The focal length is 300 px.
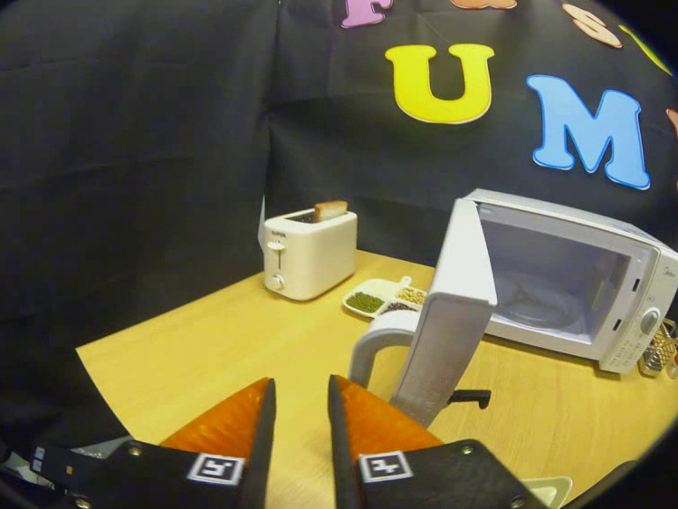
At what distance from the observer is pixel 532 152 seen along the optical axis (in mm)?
555

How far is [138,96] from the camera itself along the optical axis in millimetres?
498

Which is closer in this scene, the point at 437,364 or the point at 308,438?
the point at 437,364

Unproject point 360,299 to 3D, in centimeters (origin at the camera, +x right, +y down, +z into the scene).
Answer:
(4.1, 9.5, 54.3)

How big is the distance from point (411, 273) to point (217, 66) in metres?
0.848

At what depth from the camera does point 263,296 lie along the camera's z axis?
55.0 cm

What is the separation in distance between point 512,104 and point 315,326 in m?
0.727

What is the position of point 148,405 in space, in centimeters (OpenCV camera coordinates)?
(-21.2, 19.9, 24.4)

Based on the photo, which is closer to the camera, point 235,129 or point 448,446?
point 448,446

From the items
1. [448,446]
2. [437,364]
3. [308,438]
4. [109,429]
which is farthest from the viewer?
[109,429]

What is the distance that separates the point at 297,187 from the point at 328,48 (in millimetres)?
550

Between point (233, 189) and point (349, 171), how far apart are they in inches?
13.78

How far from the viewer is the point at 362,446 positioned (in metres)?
0.078

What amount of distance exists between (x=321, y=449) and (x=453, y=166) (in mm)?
715

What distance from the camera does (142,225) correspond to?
2.043 feet

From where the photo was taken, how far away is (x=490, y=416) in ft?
0.860

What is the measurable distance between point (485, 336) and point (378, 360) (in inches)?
7.45

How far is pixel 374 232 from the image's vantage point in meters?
0.835

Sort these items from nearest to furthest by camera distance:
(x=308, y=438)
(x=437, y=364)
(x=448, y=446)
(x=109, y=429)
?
(x=448, y=446) < (x=437, y=364) < (x=308, y=438) < (x=109, y=429)

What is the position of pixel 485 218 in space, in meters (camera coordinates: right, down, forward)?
(0.196, -0.055, 0.358)

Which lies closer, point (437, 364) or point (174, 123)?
point (437, 364)

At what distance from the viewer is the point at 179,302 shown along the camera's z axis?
76.3 cm

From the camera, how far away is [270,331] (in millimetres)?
440
